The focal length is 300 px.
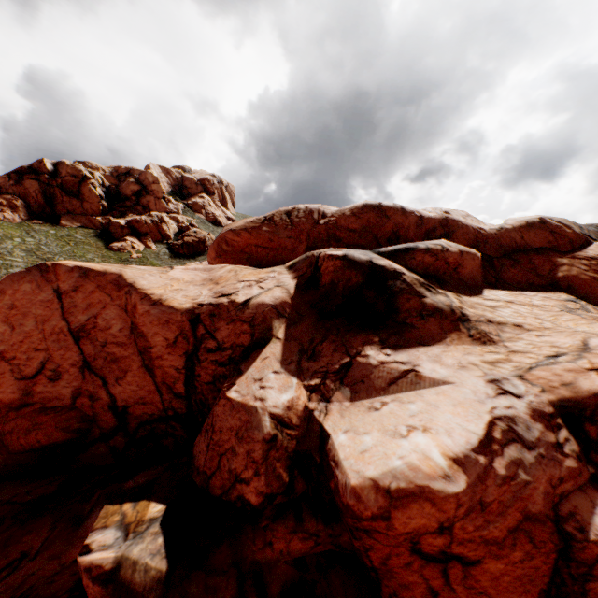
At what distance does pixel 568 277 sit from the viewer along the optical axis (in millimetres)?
19172

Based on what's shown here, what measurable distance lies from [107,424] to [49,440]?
2535 mm

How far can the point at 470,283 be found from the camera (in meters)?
19.1

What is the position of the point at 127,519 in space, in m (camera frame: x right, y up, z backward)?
(-5.82, -7.50, -10.15)

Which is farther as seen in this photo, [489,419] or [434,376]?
[434,376]

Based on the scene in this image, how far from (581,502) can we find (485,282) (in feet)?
47.7

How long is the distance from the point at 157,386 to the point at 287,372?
7.85 m

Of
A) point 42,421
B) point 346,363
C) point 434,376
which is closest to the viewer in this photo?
point 434,376

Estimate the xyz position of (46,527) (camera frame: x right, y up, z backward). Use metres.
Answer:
(-9.90, -8.95, -11.71)

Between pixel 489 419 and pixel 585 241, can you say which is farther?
pixel 585 241

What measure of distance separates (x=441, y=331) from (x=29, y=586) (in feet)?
59.9

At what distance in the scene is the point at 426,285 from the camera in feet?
54.0

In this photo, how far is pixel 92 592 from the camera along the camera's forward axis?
8.95 m

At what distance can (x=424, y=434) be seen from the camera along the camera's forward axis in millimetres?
9086

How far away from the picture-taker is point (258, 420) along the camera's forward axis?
11008 mm

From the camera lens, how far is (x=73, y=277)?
1752 cm

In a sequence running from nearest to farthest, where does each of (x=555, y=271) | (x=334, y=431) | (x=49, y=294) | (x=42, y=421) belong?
(x=334, y=431) → (x=42, y=421) → (x=49, y=294) → (x=555, y=271)

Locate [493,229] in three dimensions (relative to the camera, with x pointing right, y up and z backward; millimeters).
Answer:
(14752, 5271, -22641)

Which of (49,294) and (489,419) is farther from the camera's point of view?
(49,294)

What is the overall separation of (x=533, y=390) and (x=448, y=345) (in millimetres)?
3843

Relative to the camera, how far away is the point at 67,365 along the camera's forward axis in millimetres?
16594

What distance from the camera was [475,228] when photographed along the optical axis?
2222cm

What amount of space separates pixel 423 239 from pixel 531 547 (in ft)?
59.8
